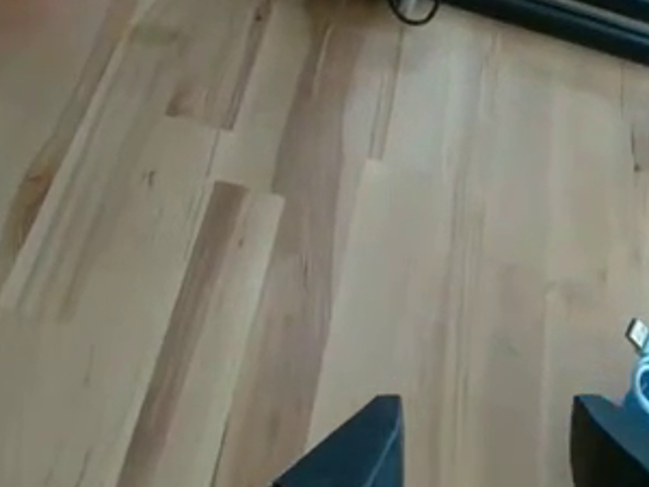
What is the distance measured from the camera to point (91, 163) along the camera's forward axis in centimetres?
45.6

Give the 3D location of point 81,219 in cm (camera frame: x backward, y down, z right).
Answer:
(-43.6, -1.3, -13.9)

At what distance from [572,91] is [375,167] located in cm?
19.0

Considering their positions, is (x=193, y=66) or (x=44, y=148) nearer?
(x=44, y=148)

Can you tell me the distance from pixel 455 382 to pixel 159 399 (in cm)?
16.8

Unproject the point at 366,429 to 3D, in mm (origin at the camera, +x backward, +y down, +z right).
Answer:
(-89, 24, 6)

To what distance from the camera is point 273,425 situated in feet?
1.265

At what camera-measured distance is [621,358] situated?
434 mm

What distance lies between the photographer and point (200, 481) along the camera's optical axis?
0.366 metres

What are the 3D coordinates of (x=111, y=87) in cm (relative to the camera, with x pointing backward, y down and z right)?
(-48.8, -10.0, -13.4)

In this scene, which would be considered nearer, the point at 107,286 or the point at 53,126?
the point at 107,286

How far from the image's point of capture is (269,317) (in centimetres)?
41.8

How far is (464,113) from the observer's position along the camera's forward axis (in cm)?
52.2

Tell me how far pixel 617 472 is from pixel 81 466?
336 mm

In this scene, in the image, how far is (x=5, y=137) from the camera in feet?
1.501

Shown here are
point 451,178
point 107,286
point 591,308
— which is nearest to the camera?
point 107,286

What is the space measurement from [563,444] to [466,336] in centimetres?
8.9

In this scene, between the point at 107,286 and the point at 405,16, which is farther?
the point at 405,16

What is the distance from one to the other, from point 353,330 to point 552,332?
0.131 m

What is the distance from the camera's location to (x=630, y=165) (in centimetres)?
52.0

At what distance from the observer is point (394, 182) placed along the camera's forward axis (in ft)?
1.577

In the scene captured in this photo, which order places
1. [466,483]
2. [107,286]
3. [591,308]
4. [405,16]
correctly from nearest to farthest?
[466,483] → [107,286] → [591,308] → [405,16]

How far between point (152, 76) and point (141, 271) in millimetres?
147
